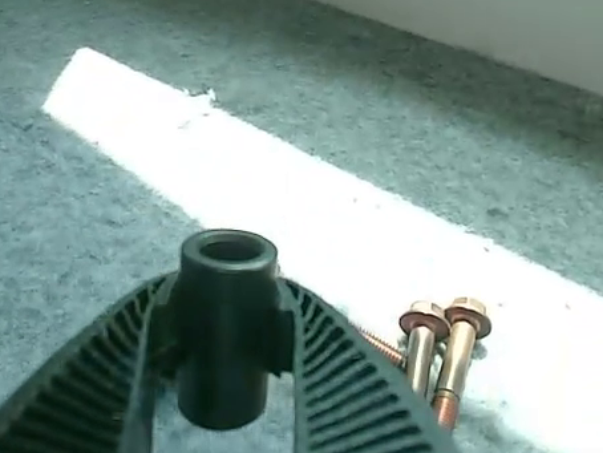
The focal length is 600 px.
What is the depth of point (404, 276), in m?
0.281
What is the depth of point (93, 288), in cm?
26.8
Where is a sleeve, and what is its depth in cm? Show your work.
Position in the image: (226, 326)
Edges: (229, 230), (229, 429)
Apparent size = 429 − 230 = 199 px
True size ≈ 3.9 cm
Distance = focal length × true size / apparent size = 600 × 3.9 / 199 = 11.8 cm
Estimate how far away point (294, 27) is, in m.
0.494
